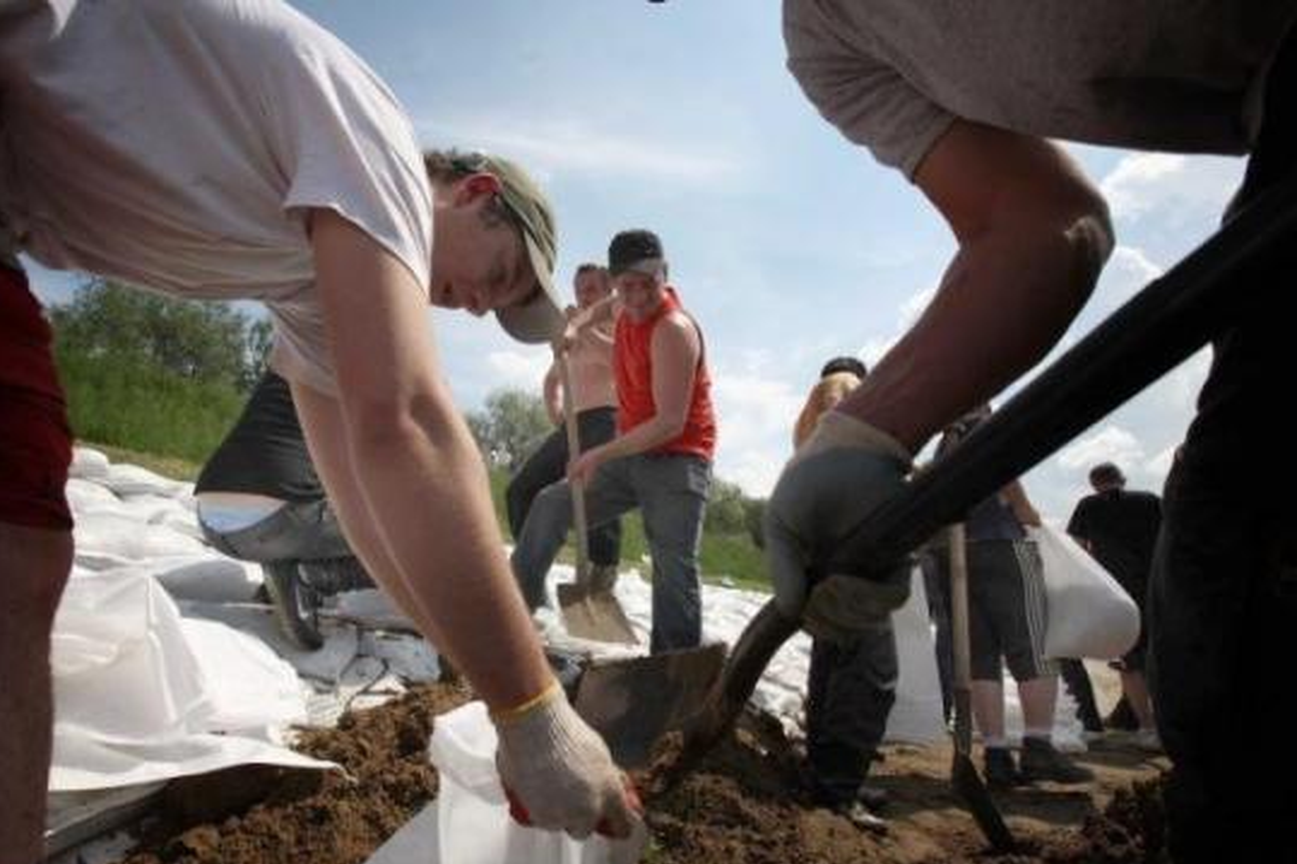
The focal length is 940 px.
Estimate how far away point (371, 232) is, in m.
1.000
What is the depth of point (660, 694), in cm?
241.0
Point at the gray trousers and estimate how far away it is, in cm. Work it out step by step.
Location: (660, 525)
Opposite edges: (528, 513), (696, 549)
Apparent size = sqrt((696 - 528)**2 + (549 - 513)**2) = 172 px
Physical size ~ 51.9 cm
Depth = focal length * physical size / apparent size = 940 * 51.9 / 172 = 283.6 cm
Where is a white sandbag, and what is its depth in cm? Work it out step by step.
Location: (157, 689)
Opposite edges: (51, 655), (318, 764)
Apparent size = sqrt((318 - 51)**2 + (764 - 655)**2) = 288 px
Physical size ~ 52.0 cm
Depth = focal length * physical size / apparent size = 940 * 52.0 / 288 = 169.7 cm
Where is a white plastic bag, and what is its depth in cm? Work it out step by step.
Location: (1081, 602)
Opposite edges: (1043, 528), (1112, 658)
Apparent size = sqrt((1112 - 1043)**2 + (658 - 528)**2) = 147 px
Physical size ~ 42.4 cm
Depth = focal length * physical size / apparent size = 940 * 42.4 / 147 = 271.1 cm
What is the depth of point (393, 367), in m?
0.995
